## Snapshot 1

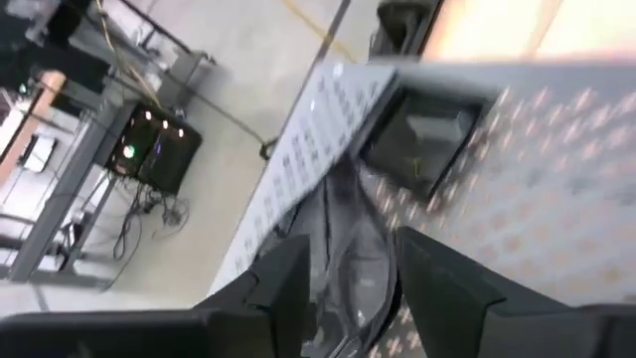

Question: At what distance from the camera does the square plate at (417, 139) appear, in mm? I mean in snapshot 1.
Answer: 181

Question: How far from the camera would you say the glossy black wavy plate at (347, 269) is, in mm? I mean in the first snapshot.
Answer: 160

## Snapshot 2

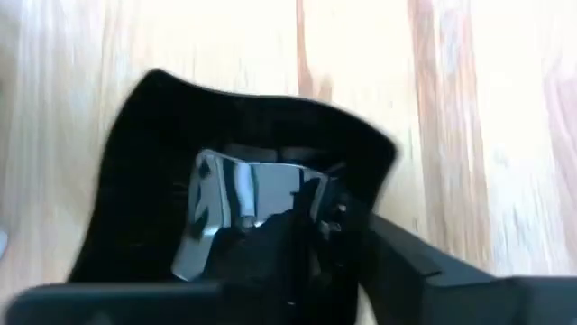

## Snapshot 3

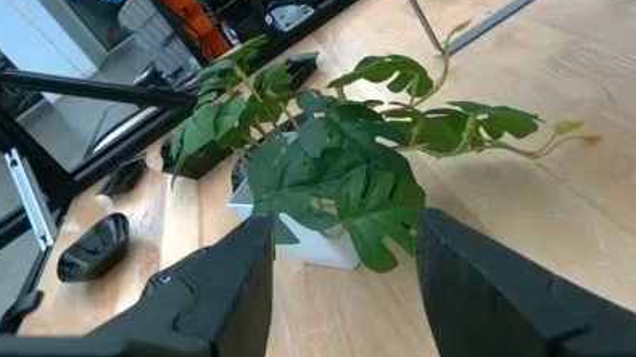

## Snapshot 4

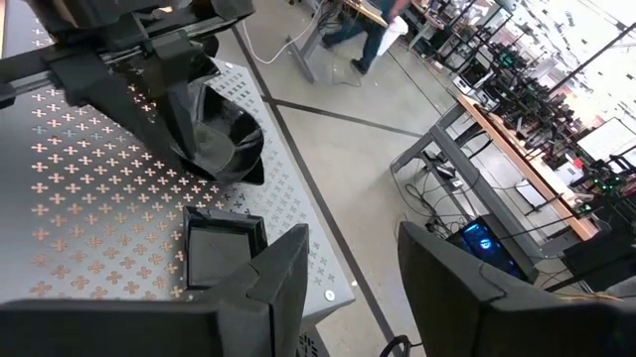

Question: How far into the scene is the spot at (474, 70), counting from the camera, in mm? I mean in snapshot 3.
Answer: 409

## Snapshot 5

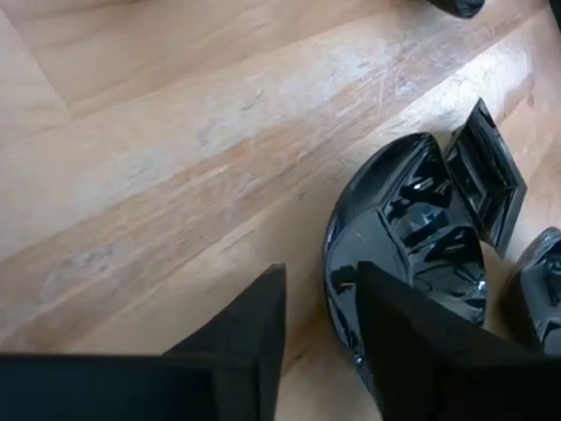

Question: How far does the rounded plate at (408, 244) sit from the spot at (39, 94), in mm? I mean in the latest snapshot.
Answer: 118

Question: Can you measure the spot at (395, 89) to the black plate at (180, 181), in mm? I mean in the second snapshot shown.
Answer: 96

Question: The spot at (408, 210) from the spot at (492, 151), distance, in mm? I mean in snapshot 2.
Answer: 38

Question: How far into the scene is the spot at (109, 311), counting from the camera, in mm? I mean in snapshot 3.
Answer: 439

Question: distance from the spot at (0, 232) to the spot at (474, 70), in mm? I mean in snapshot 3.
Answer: 660

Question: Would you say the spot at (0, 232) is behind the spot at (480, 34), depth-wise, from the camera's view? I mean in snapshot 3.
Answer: Yes.

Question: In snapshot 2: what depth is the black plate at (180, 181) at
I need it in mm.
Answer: 123

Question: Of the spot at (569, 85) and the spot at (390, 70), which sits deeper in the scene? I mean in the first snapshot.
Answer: spot at (390, 70)

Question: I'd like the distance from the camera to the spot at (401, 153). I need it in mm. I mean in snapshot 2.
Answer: 113

